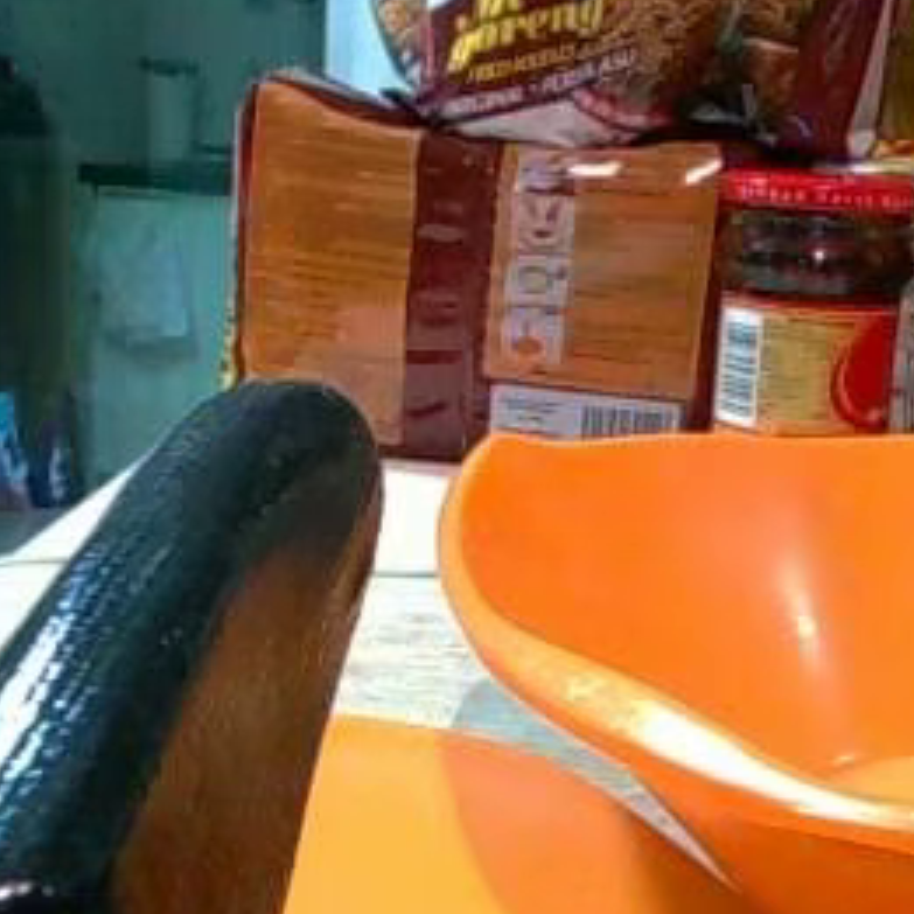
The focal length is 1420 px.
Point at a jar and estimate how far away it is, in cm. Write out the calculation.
Location: (814, 260)
Endpoints: (722, 298), (896, 310)
Size in the image = √((896 - 722)² + (310 - 298)²) = 174 px
Real size ≈ 5.3 cm
Depth = focal length × real size / size in the image = 1420 × 5.3 / 174 = 43.3 cm
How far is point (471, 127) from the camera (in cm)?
46.8
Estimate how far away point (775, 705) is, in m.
0.26
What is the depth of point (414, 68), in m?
0.48
